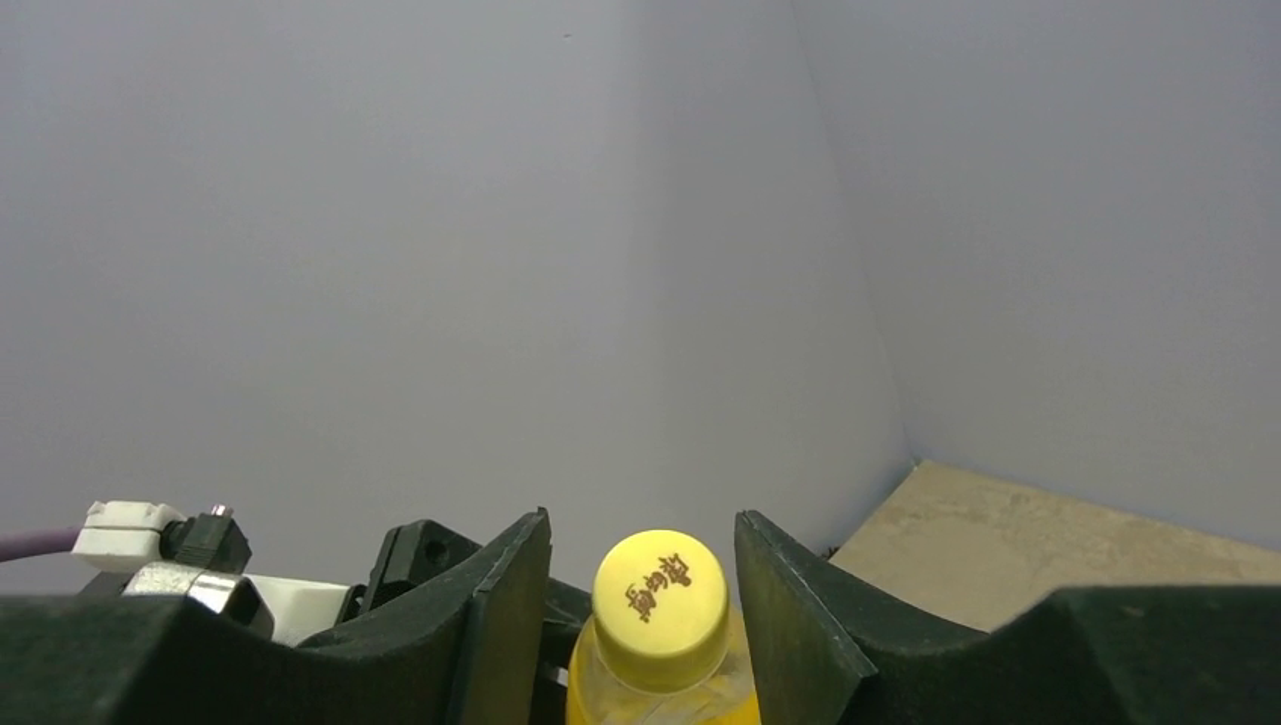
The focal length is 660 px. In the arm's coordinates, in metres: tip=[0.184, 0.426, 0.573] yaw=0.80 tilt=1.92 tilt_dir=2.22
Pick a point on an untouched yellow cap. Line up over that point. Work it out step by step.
Untouched yellow cap: pixel (660, 591)
Where the gripper would land: (650, 549)
Offset right in the image ~ 0.000 m
Offset up in the image ~ -0.010 m
Image right, in the arm's axes = (cos(yaw), sin(yaw)) = (cos(0.80), sin(0.80)) = (0.697, 0.717)
Image up, in the arm's axes = (-sin(yaw), cos(yaw)) = (-0.717, 0.697)
Move = offset right * image right + offset up * image up = 0.000 * (0.697, 0.717) + (-0.010) * (-0.717, 0.697) = (0.007, -0.007) m
New position = tip + move = (0.184, 0.426) + (0.007, -0.007) = (0.191, 0.419) m
Distance to move = sqrt(0.007**2 + (-0.007)**2) = 0.010 m
Lined up already (within 0.02 m)? 0.010 < 0.02, so yes
